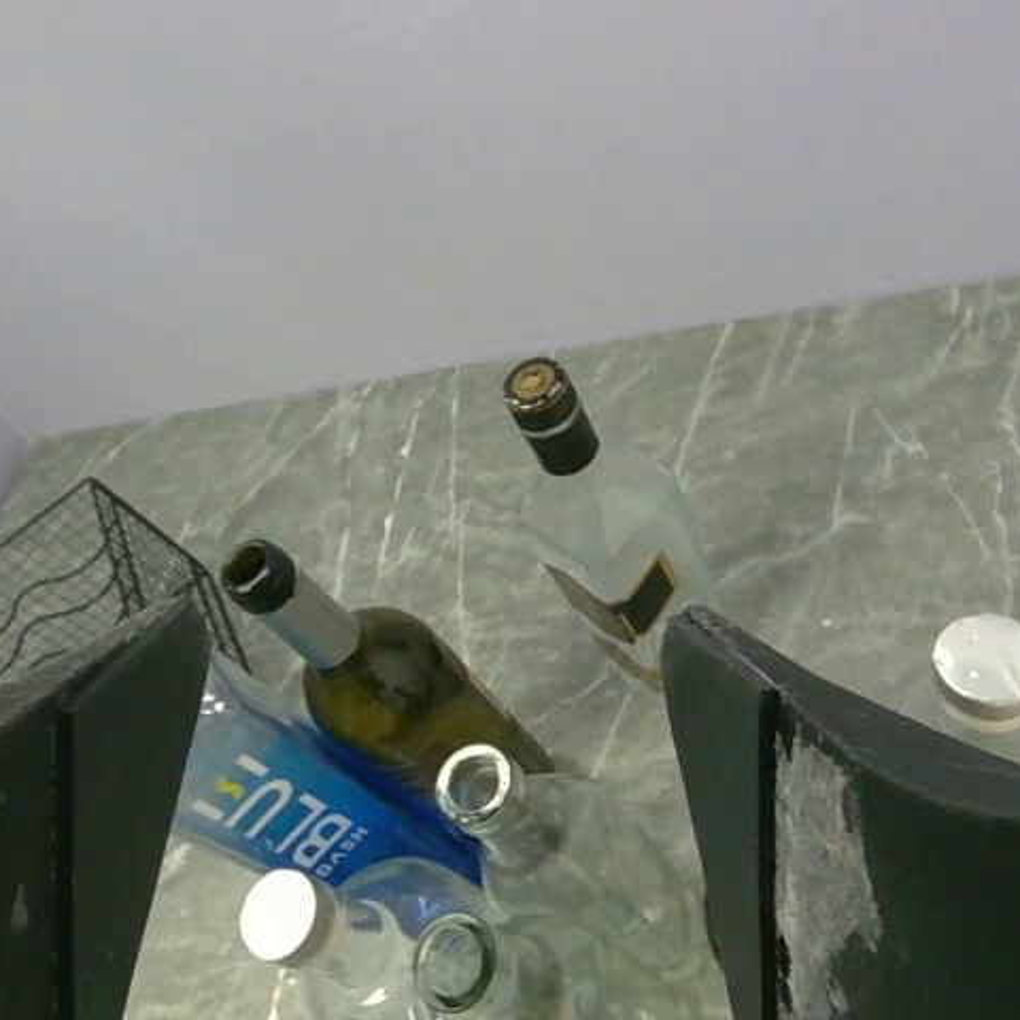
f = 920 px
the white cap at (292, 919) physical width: 0.037 metres.
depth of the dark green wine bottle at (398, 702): 0.430 metres.
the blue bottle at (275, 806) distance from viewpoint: 0.409 metres.
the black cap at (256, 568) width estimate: 0.032 metres.
